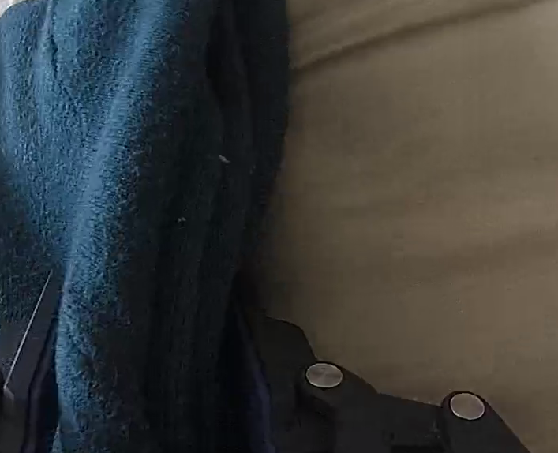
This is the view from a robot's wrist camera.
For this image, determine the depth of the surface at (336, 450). 70mm
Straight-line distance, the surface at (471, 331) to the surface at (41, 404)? 102mm
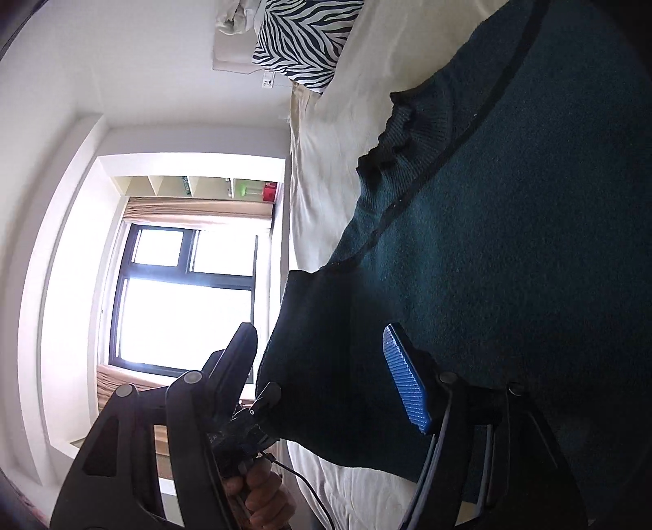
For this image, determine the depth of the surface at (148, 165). 1866mm
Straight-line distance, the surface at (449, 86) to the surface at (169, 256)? 2979mm
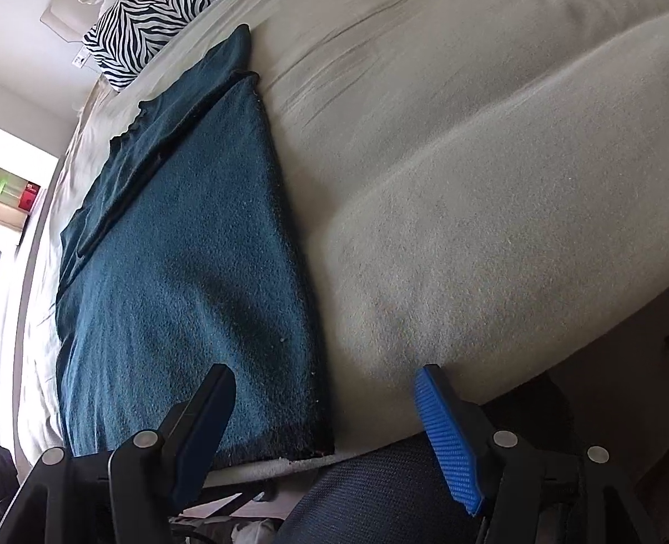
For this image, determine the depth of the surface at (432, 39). 218mm
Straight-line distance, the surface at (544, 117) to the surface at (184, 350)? 302mm
